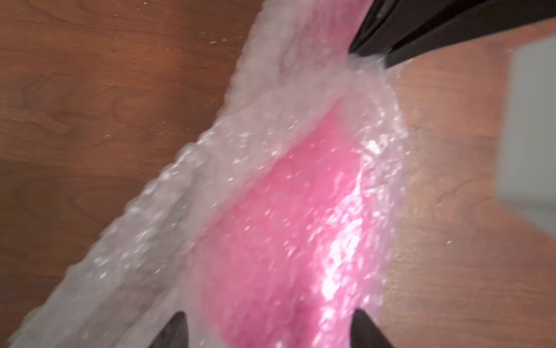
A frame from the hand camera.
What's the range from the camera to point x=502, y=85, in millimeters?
208
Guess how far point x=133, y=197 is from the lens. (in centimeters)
19.6
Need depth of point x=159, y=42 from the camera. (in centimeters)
19.8
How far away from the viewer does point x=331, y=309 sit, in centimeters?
11.2
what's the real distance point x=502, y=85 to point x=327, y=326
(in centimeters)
20.6
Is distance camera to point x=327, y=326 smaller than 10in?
Yes.
